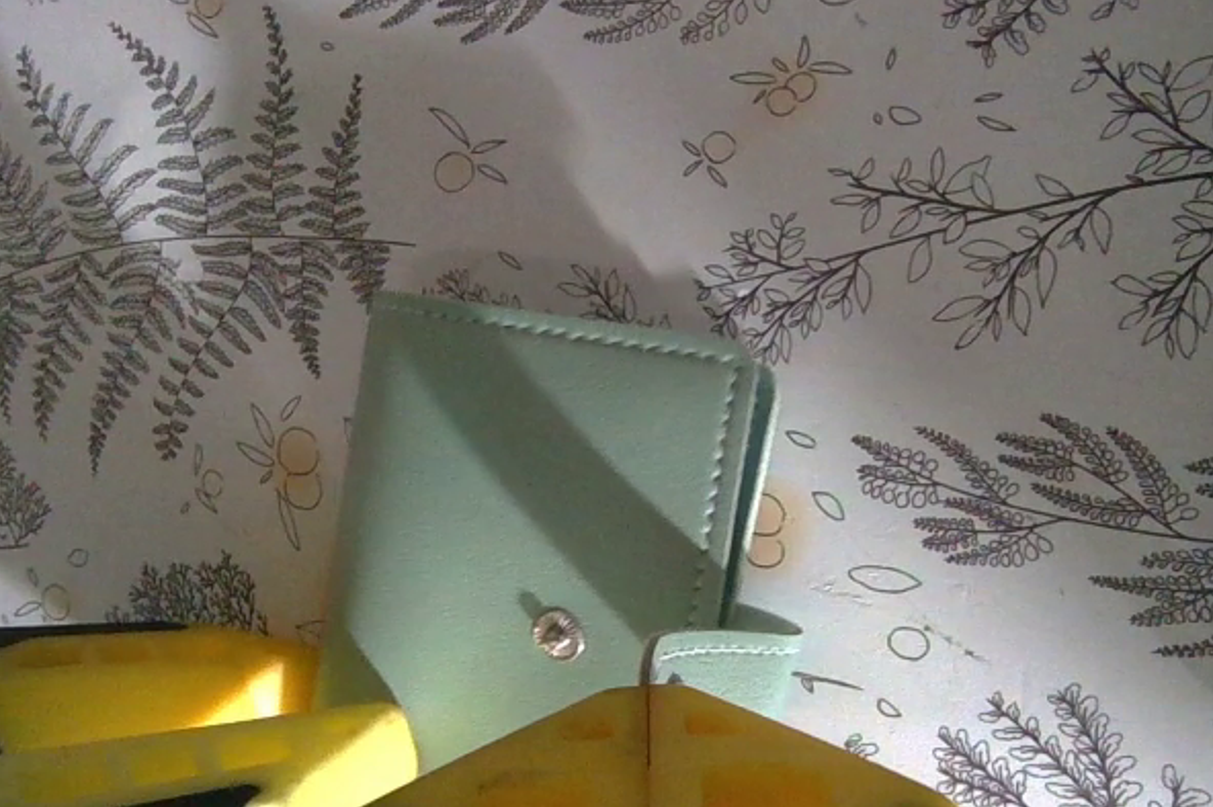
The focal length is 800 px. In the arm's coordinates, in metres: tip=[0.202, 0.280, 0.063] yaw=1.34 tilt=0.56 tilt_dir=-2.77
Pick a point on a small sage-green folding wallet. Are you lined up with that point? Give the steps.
Small sage-green folding wallet: pixel (556, 472)
Going straight down, the gripper lands at: (711, 660)
Gap right in the picture ≈ -0.025 m
Gap up in the picture ≈ 0.029 m
Picture right, in the arm's axes = (cos(yaw), sin(yaw)) = (cos(1.34), sin(1.34)) = (0.229, 0.973)
Picture up, in the arm's axes = (-sin(yaw), cos(yaw)) = (-0.973, 0.229)
Move = gap right × picture right + gap up × picture up = -0.025 × (0.229, 0.973) + 0.029 × (-0.973, 0.229) = (-0.034, -0.018) m
Target = tip + move = (0.202, 0.280) + (-0.034, -0.018) = (0.168, 0.262) m
Distance to move = √((-0.034)² + (-0.018)²) = 0.038 m
Lined up (within 0.02 m)? 0.038 ≥ 0.02, so no
